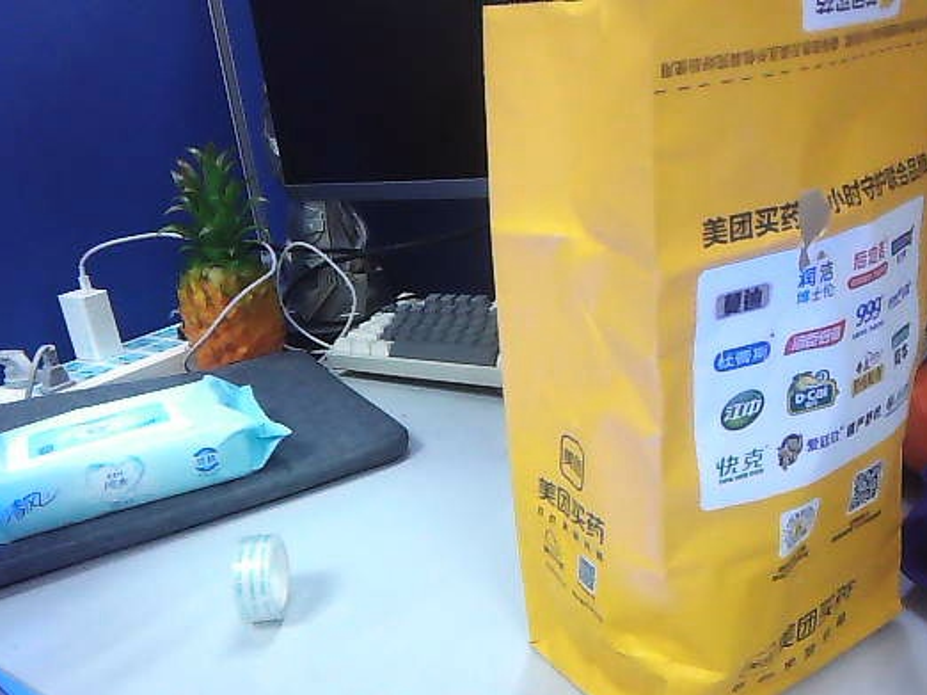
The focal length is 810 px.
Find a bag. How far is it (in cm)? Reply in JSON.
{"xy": [714, 173], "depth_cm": 23.4}
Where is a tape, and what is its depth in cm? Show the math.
Location: (260, 569)
Endpoints: (260, 535), (260, 623)
Apparent size = 623 - 535 = 88 px
Real size ~ 4.6 cm
Depth = focal length * real size / apparent size = 810 * 4.6 / 88 = 42.3 cm
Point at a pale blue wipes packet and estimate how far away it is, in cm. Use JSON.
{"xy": [82, 463], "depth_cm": 51.6}
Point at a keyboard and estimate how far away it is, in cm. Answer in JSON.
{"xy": [443, 336], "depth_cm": 76.0}
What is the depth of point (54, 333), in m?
0.848
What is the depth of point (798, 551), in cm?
30.4
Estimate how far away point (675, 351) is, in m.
0.254
